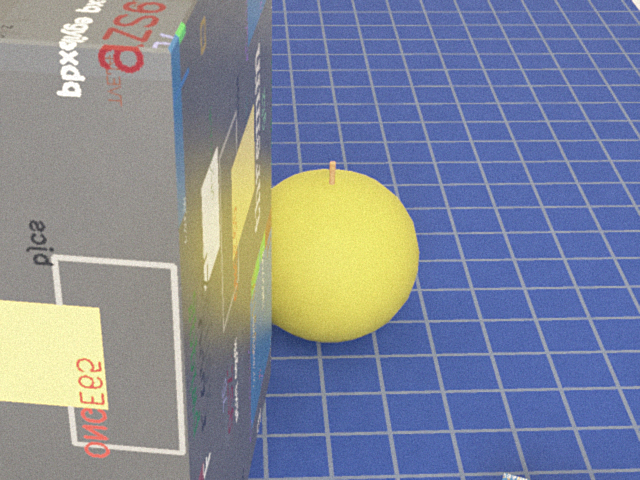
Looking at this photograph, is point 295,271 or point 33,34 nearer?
point 33,34

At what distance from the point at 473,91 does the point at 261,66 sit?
1.234 ft

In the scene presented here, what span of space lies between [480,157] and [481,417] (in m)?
0.231

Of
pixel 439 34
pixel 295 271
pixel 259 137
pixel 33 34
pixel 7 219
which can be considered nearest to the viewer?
pixel 33 34

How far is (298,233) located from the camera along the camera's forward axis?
20.03 inches

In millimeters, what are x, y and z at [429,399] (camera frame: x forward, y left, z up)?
(517, -46, -68)

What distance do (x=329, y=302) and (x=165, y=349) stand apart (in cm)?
20.1

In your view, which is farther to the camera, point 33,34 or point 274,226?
point 274,226

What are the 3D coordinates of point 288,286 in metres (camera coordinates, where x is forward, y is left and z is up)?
(0.511, 0.013, -0.020)

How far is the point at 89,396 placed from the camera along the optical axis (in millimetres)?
325

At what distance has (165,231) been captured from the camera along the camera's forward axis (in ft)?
0.967

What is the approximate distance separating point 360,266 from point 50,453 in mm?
199

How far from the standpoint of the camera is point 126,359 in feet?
1.039

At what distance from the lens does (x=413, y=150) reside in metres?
0.709

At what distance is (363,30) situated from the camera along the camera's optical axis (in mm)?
861

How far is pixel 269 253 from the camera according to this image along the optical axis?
49.0 centimetres

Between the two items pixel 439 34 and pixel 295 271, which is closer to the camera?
pixel 295 271

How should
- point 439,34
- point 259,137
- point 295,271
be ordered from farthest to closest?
point 439,34
point 295,271
point 259,137

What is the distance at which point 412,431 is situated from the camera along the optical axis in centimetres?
50.0

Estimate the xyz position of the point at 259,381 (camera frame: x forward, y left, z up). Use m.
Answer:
(0.488, 0.024, -0.057)

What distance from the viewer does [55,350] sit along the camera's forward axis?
0.318m

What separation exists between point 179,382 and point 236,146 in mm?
90

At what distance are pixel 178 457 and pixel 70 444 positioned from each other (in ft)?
0.099
